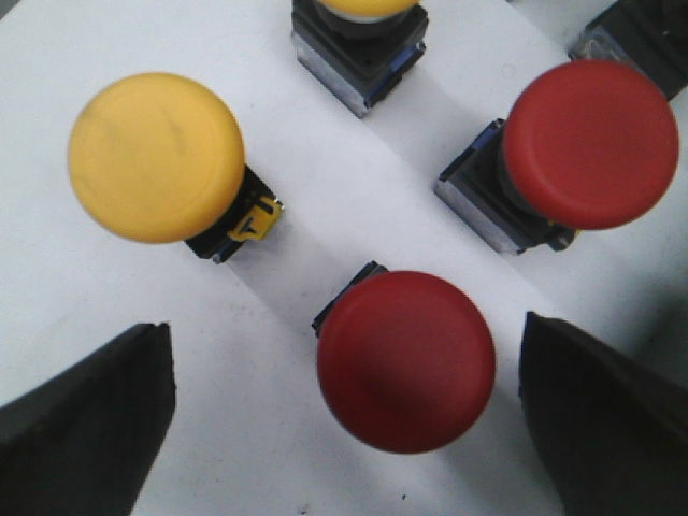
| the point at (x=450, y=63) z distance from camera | 194 millimetres |
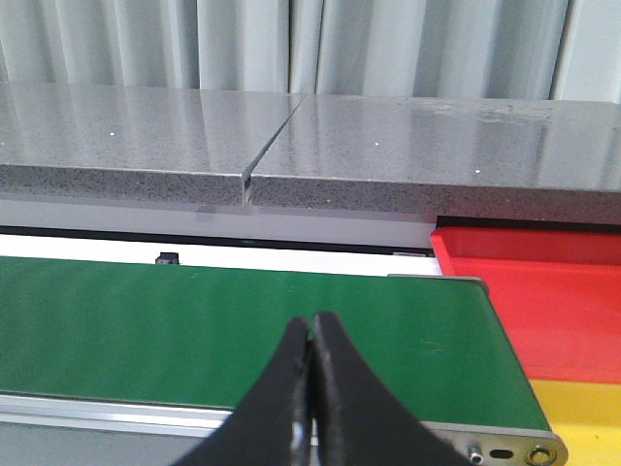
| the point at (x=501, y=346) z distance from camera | 312 millimetres |
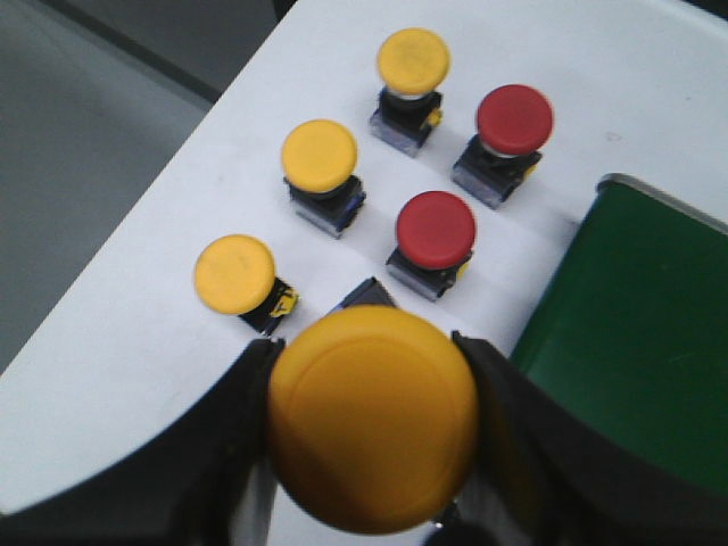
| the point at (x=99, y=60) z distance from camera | 1286 millimetres |
